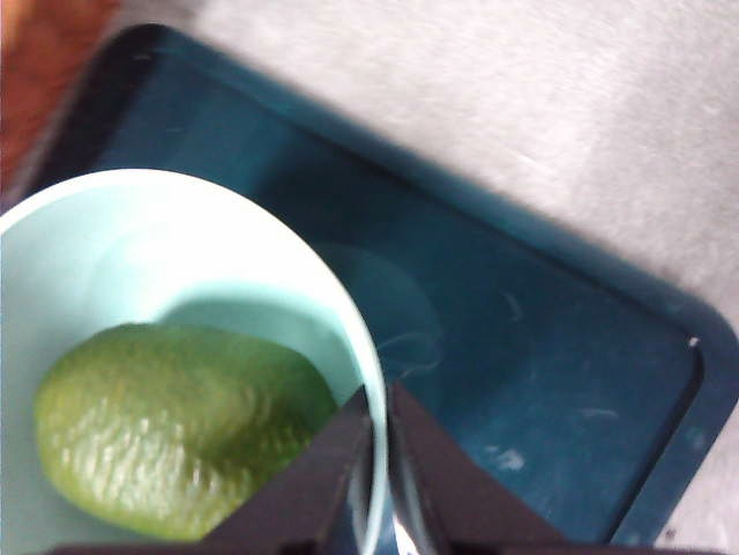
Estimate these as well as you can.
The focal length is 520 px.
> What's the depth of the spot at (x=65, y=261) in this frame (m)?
0.144 m.
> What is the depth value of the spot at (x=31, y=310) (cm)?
14.5 cm or so.
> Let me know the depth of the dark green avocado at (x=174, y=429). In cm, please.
I'd say 12.4 cm.
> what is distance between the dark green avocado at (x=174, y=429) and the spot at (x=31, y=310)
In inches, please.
approx 2.3 in
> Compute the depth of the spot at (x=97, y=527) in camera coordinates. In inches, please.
Roughly 5.9 in.
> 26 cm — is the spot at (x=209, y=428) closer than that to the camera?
Yes
